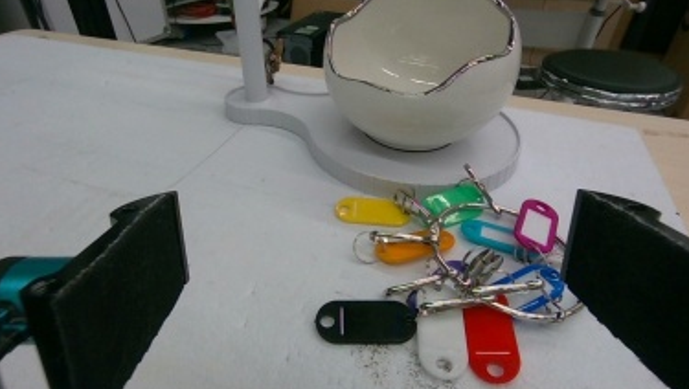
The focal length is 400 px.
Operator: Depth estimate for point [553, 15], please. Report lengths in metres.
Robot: around 2.070 metres
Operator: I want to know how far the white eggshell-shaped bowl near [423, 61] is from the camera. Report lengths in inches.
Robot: around 12.7 inches
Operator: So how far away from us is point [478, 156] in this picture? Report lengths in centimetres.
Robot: around 29.0 centimetres
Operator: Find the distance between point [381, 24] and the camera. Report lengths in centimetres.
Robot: around 31.7 centimetres
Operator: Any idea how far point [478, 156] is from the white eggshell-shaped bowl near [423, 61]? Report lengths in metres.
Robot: around 0.093 metres
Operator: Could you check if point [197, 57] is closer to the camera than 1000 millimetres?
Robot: yes
